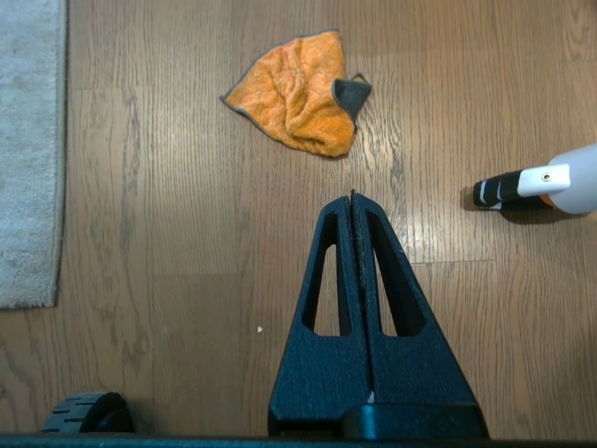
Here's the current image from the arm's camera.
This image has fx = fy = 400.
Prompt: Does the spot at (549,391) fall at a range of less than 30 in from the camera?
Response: Yes.

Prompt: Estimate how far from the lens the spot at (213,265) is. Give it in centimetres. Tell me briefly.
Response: Relative to the camera, the spot at (213,265) sits at a depth of 59.7 cm.

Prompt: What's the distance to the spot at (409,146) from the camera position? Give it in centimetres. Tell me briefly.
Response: Relative to the camera, the spot at (409,146) sits at a depth of 59.1 cm.

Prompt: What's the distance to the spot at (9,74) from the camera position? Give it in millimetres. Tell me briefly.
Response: In camera coordinates, the spot at (9,74) has a depth of 647 mm.

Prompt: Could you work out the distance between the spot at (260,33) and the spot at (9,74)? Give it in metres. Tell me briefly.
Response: A string stretched from the spot at (260,33) to the spot at (9,74) would measure 0.401 m.

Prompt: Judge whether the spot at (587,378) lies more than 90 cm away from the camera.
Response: No.

